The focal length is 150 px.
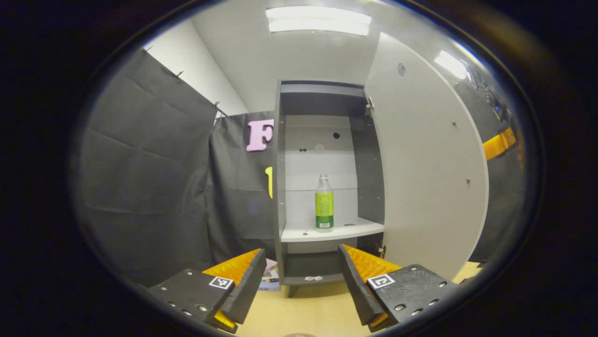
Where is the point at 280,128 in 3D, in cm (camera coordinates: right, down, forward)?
(-6.7, -17.8, 54.2)

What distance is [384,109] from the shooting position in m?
0.410

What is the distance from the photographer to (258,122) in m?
1.334

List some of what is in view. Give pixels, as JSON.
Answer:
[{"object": "wooden table", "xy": [308, 311]}, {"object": "grey cabinet", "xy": [280, 187]}, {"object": "clear bottle", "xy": [323, 203]}, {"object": "pale cabinet door", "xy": [427, 164]}]

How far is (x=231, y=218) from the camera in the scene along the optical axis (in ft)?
3.245

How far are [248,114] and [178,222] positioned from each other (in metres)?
1.275

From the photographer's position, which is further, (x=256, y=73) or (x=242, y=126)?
(x=256, y=73)

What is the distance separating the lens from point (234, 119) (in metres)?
1.355

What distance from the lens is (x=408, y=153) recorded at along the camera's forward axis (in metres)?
0.321

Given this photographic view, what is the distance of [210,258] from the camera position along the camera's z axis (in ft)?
2.733

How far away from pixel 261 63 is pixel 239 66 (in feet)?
1.353

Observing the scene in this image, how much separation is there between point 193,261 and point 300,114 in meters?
1.327

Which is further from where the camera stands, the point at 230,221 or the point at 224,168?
the point at 224,168

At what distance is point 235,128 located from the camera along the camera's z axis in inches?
51.95

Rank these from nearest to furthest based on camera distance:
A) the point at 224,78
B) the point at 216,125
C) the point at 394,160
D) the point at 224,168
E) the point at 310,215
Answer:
the point at 394,160 < the point at 310,215 < the point at 224,168 < the point at 216,125 < the point at 224,78

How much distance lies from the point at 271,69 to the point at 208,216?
8.708 ft

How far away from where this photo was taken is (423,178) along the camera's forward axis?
0.263 meters

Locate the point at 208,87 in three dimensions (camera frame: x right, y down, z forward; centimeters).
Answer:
(-132.1, -136.8, 159.2)
